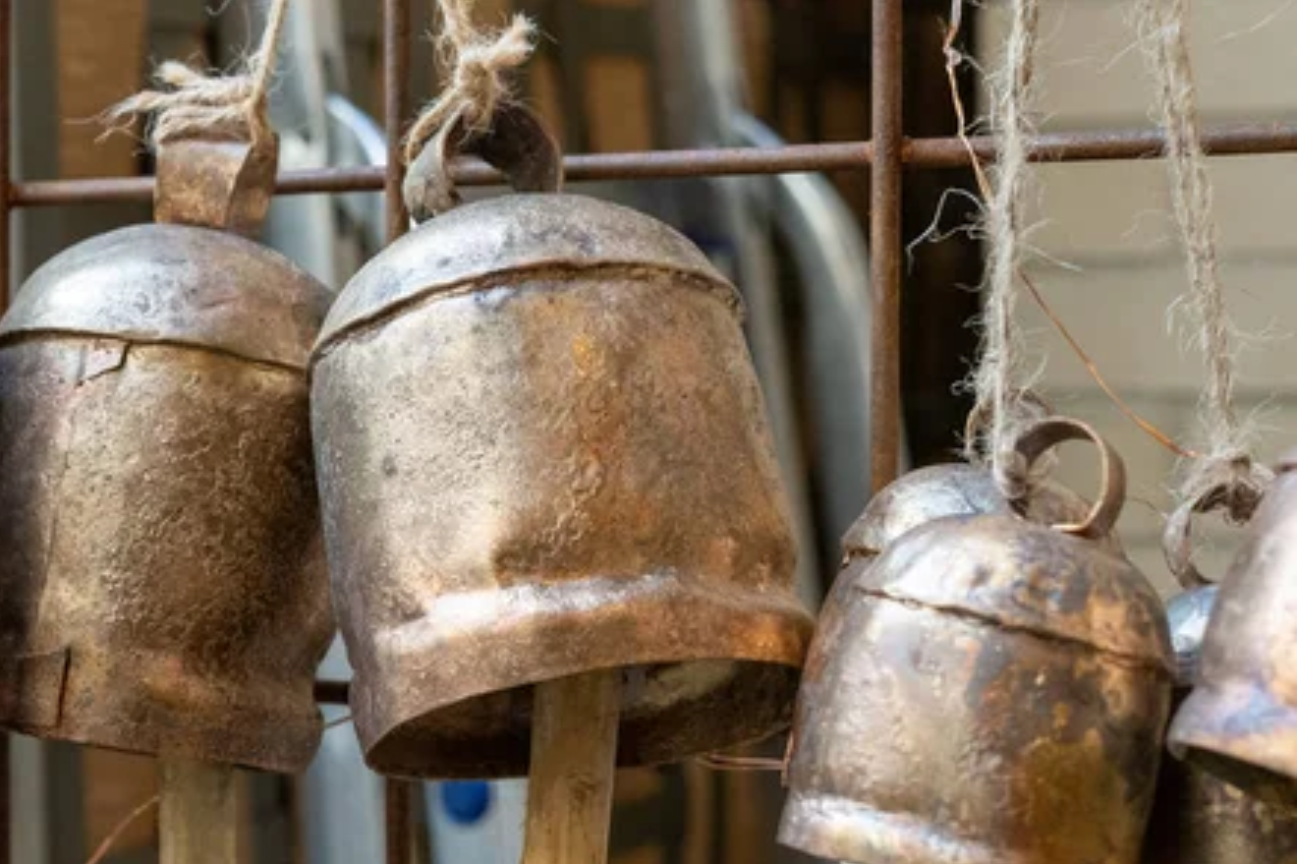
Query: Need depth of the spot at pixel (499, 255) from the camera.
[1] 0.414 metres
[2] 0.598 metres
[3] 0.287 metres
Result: 2
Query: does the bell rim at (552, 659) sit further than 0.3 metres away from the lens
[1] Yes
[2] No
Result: 1
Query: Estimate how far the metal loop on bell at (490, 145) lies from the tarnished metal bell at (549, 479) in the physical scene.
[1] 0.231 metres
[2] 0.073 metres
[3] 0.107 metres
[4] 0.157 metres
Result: 3
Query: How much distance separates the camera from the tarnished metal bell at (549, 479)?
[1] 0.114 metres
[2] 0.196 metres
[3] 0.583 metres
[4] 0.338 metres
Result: 3
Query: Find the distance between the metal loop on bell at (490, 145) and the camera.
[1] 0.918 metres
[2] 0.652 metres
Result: 2
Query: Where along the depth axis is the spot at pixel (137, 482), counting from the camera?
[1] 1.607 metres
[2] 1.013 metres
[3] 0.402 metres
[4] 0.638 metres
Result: 4
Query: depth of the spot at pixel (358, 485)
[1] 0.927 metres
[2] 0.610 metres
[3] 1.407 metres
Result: 2
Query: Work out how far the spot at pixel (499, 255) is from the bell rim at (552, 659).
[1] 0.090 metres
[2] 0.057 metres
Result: 1
